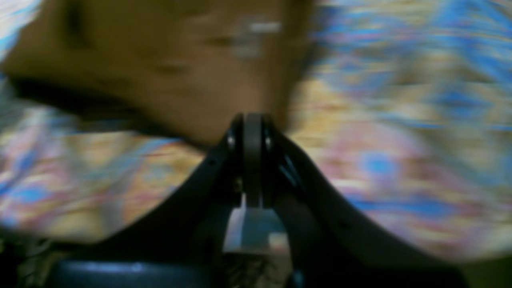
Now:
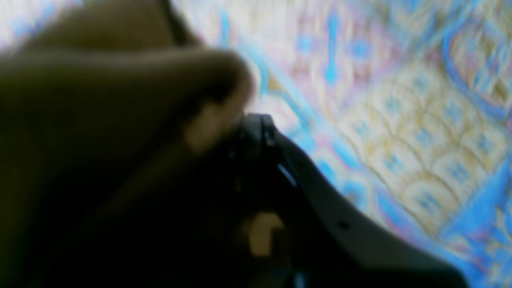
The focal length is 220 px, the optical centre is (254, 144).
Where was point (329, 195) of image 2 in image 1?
on the gripper
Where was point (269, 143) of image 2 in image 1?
on the gripper
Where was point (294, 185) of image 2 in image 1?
on the gripper
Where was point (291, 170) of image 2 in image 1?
on the gripper
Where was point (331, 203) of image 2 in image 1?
on the gripper
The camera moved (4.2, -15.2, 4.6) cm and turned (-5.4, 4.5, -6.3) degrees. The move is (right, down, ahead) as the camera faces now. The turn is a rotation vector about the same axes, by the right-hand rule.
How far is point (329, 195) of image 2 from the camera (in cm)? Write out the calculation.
Same point in image 1: it moves with the camera, so can't triangulate
Estimated depth ≈ 6.6 cm
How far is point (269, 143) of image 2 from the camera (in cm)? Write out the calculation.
Same point in image 1: it moves with the camera, so can't triangulate
Estimated depth ≈ 9.2 cm
